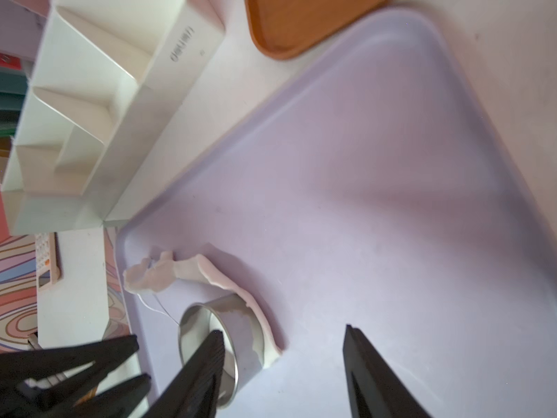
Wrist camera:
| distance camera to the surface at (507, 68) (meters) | 0.112 |
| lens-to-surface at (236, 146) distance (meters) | 0.210 |
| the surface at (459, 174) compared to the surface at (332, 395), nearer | surface at (459, 174) |
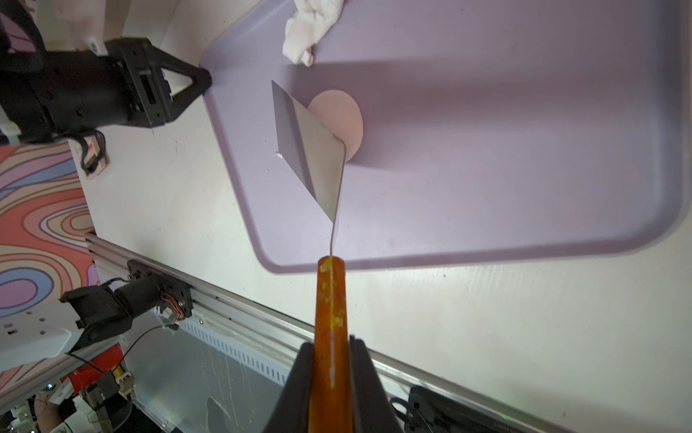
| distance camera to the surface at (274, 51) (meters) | 0.256 |
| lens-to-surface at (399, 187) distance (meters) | 0.235 |
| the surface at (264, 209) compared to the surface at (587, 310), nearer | surface at (587, 310) |
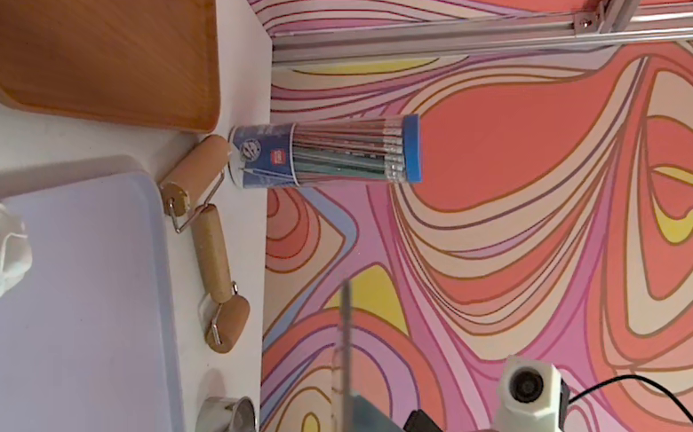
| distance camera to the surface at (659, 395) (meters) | 0.697 |
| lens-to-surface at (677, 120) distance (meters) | 0.756 |
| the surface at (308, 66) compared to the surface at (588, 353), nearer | surface at (588, 353) |
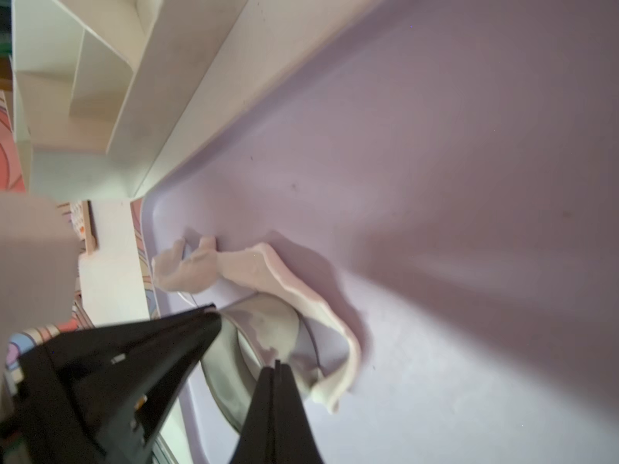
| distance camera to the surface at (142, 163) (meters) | 0.231 |
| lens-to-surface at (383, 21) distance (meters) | 0.107 |
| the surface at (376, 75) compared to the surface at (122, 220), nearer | surface at (376, 75) |
